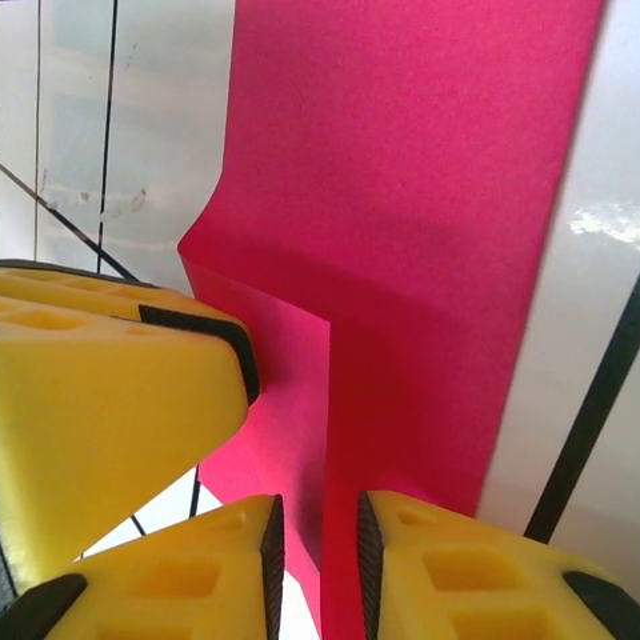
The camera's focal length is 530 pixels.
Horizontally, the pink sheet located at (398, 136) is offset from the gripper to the right.
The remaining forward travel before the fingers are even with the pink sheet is 0.04 metres.
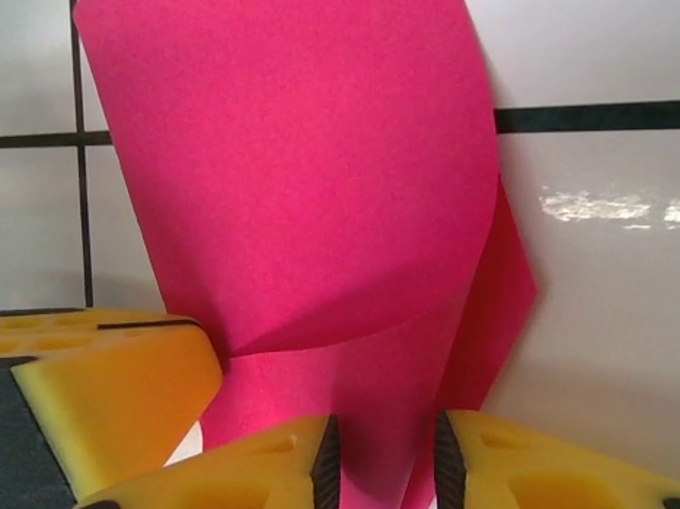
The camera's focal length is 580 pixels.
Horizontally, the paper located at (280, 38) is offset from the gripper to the left.
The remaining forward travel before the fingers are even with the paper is 0.05 metres.
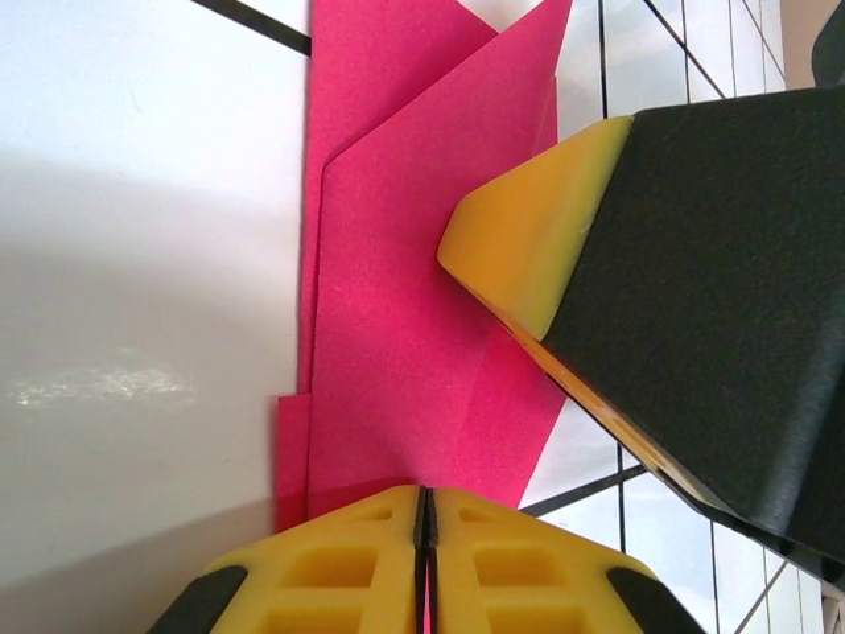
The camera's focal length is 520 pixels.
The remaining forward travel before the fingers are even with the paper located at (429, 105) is 0.05 metres.
